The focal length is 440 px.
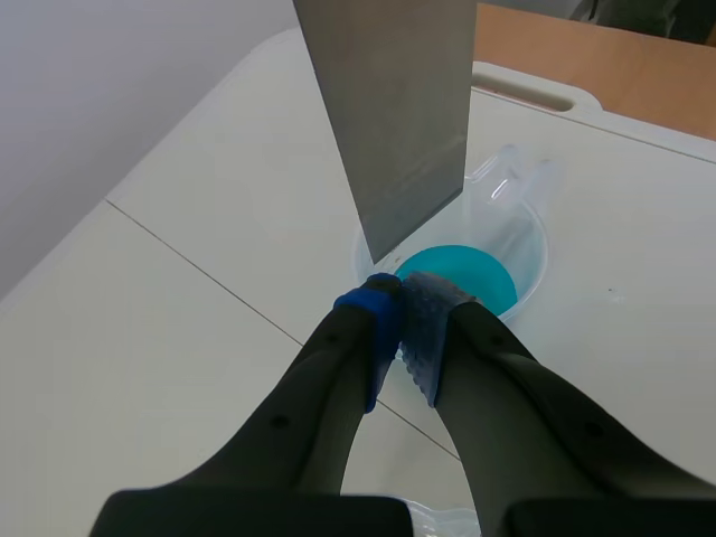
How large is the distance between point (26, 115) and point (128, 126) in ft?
0.29

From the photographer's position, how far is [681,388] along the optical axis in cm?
23.1

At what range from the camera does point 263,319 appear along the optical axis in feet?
1.03

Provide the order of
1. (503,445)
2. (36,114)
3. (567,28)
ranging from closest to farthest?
(503,445)
(36,114)
(567,28)

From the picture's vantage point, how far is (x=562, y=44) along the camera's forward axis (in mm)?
705

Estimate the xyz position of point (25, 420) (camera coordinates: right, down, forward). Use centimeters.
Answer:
(-25.0, 10.6, 32.3)

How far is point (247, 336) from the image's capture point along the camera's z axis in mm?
311

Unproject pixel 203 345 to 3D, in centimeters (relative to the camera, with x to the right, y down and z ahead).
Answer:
(-11.4, 4.9, 31.6)

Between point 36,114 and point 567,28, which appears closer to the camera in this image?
point 36,114

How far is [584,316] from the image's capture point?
26.2 centimetres

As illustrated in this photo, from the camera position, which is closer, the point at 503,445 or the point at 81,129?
the point at 503,445

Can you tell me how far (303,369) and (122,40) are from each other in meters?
0.49

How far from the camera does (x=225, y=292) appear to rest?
0.33 m

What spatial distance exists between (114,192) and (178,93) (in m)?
0.15

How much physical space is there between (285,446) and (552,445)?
0.128 feet

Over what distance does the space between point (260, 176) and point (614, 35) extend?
2.163 ft

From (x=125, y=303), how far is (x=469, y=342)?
1.103ft

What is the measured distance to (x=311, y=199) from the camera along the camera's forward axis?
0.35m

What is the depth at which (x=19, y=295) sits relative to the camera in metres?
0.38

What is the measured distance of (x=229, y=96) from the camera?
442mm

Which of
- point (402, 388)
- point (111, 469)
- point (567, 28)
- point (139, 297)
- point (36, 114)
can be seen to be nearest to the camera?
point (402, 388)

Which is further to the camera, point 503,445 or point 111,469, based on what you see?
point 111,469

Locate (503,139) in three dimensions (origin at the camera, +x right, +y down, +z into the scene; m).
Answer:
(0.110, -0.107, 0.338)
